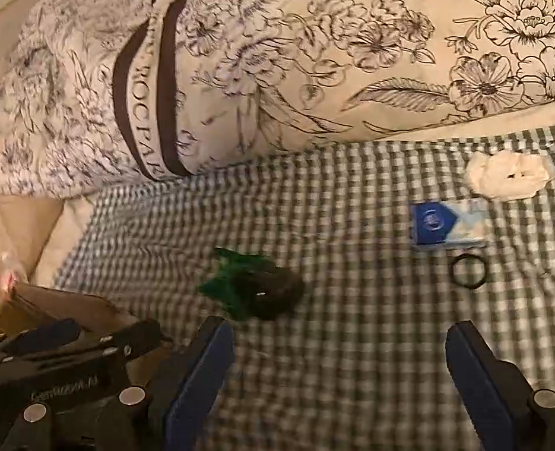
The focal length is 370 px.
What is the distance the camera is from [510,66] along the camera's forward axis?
35.7cm

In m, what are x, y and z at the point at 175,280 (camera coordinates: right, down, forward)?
(-0.142, 0.074, 0.486)

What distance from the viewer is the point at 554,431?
5.1cm

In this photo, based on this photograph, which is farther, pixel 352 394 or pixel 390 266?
pixel 390 266

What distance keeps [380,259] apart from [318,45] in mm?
284

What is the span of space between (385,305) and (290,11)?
40.8 centimetres

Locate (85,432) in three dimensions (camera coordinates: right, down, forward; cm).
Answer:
(-4.8, 4.8, 6.8)

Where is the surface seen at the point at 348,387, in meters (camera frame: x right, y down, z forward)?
(0.062, 0.151, 0.311)

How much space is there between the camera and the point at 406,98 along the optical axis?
16.41 inches

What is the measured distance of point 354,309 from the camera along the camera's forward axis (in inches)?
14.01

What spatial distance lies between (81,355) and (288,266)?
0.301m

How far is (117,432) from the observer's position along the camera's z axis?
0.066 meters

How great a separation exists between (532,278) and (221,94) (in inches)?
18.18

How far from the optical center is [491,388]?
0.234 ft

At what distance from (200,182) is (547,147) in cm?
49.0

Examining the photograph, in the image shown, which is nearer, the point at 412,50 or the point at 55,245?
the point at 412,50

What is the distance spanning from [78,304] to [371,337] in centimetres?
29.7

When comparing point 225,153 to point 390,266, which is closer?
point 390,266

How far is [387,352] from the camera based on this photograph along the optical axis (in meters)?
0.316

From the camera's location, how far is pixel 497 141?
0.386 m

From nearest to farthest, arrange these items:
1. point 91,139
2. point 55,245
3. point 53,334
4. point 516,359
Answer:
point 53,334 → point 516,359 → point 91,139 → point 55,245

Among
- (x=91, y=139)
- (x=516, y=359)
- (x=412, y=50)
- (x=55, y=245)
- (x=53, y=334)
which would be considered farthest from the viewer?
(x=55, y=245)

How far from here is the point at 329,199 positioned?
1.490 feet
